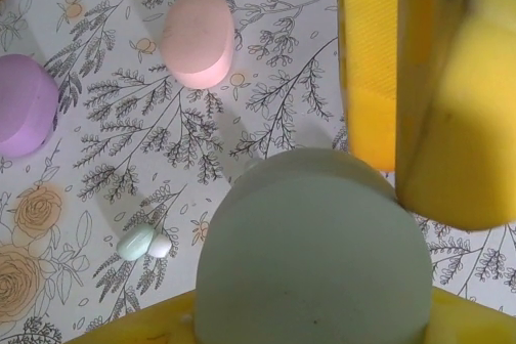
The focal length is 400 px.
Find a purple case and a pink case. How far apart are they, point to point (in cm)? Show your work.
Purple case: pixel (12, 103), depth ≈ 22.1 cm
Pink case: pixel (199, 38), depth ≈ 23.1 cm
Offset across the image ≈ 11.0 cm
Depth offset = 23.1 - 22.1 = 1.0 cm
Straight-line distance = √(offset across the image² + depth offset²) = √(11.0² + 1.0²) = 11.0 cm
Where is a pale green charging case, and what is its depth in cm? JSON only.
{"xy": [309, 264], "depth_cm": 6.3}
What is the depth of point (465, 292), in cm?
20.8
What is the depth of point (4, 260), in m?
0.219
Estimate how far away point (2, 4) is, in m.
0.276
